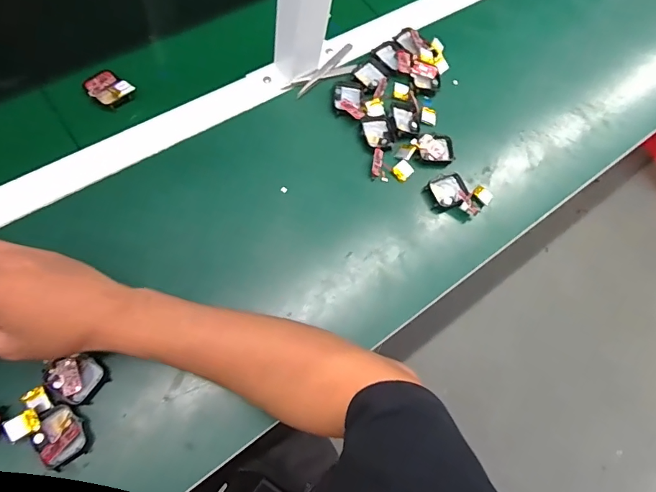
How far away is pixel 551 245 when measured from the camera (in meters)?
1.304

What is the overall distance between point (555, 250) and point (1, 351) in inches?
53.13

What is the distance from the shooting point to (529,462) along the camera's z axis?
1.161m

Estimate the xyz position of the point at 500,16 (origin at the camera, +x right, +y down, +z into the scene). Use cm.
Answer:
(24.2, -32.2, 60.9)

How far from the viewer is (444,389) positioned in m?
1.174

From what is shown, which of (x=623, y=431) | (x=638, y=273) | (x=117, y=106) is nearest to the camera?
(x=117, y=106)

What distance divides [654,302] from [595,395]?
13.11 inches

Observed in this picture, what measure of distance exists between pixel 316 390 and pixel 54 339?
0.197 meters

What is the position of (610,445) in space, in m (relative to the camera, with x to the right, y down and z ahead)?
(0.741, 0.524, 1.136)

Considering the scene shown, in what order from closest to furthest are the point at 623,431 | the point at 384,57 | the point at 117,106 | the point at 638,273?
the point at 117,106, the point at 384,57, the point at 623,431, the point at 638,273

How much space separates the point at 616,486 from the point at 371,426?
45.44 inches

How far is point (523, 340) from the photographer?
1219 mm

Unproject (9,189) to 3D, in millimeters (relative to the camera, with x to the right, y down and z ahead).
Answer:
(-308, -55, 419)

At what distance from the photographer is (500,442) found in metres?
1.180

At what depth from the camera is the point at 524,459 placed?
116.4 centimetres

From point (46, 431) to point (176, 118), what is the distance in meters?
0.324

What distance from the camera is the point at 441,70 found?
554 millimetres

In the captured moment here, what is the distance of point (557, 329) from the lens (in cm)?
121.6

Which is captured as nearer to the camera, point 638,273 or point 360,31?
point 360,31

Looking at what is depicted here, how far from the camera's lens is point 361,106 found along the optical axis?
0.508 metres

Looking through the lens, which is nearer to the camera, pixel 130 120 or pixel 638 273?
pixel 130 120

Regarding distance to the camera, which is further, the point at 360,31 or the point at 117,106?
the point at 360,31

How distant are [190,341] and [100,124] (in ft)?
0.945
